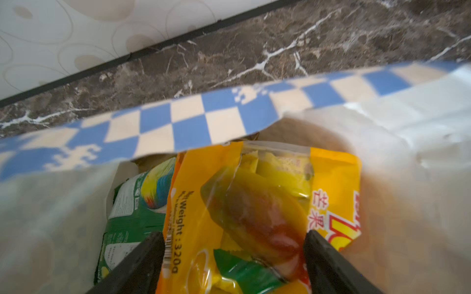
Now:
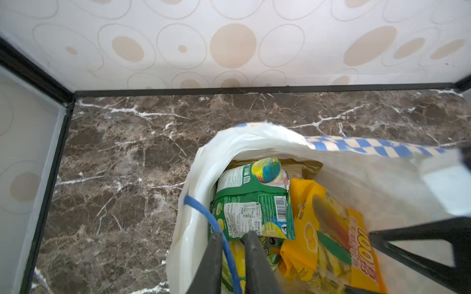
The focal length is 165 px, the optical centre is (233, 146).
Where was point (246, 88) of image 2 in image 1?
[163, 43]
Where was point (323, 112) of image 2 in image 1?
[270, 44]
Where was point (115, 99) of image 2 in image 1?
[3, 110]
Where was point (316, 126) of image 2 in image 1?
[261, 68]
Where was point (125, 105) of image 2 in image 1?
[16, 114]
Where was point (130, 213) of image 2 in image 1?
hidden
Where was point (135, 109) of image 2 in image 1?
[27, 116]
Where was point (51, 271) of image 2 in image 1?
out of view
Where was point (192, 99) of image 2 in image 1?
[91, 82]
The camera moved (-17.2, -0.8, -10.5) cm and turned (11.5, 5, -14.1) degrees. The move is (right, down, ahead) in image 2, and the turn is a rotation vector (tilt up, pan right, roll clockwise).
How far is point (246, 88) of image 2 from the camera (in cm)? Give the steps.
Match in image 1: (163, 43)
Lens distortion: small, but non-square pixels can throw off triangulation
Depth by eye ≈ 47.2 cm
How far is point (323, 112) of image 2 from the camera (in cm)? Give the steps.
Match in image 1: (270, 44)
Lens distortion: small, but non-square pixels can throw off triangulation
Depth by eye ≈ 45.0 cm
